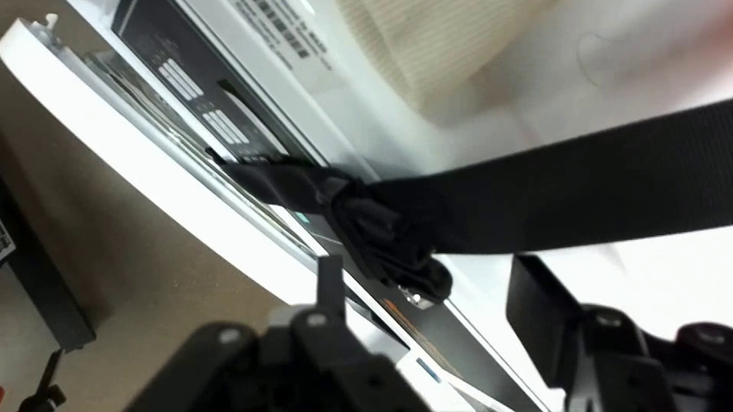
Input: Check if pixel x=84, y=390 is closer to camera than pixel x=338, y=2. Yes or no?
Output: No.
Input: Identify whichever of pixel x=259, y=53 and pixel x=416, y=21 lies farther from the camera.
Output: pixel x=259, y=53
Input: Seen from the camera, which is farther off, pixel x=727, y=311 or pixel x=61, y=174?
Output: pixel x=61, y=174
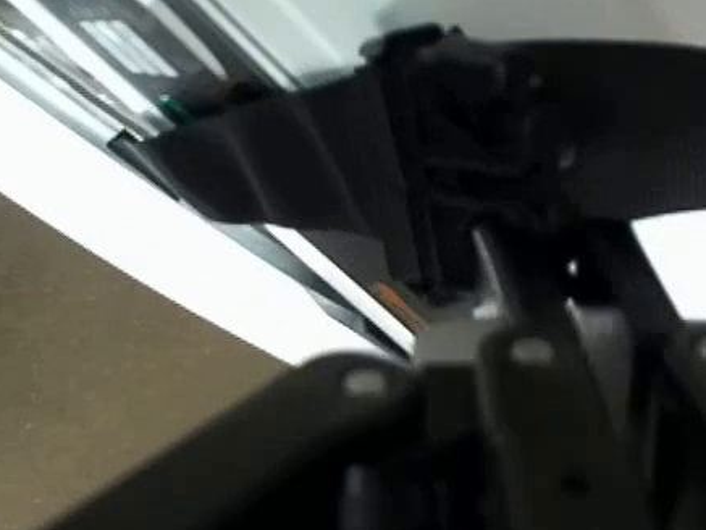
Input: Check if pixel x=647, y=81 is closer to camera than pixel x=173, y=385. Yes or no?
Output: Yes.
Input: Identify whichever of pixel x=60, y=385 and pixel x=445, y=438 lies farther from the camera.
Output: pixel x=60, y=385
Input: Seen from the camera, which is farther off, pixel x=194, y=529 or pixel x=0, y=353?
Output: pixel x=0, y=353
